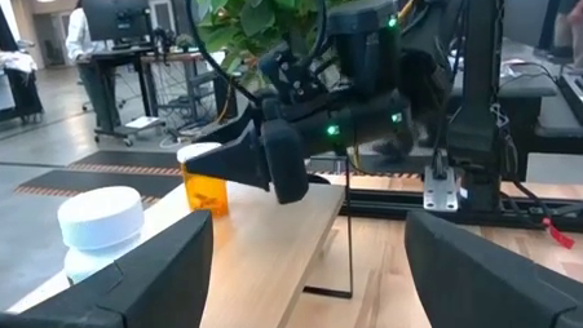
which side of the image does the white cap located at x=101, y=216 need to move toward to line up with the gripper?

right

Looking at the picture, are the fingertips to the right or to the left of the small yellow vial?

right

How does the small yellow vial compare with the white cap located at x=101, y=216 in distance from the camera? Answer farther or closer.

farther

